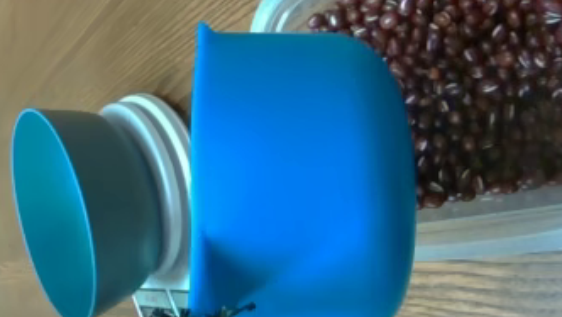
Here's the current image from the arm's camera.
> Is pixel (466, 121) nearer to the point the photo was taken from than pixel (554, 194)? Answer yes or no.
No.
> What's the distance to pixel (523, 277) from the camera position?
24.7 cm.
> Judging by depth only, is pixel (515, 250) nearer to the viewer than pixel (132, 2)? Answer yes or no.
Yes.
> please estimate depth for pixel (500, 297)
25.7 cm.
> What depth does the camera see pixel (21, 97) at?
71.4 cm.
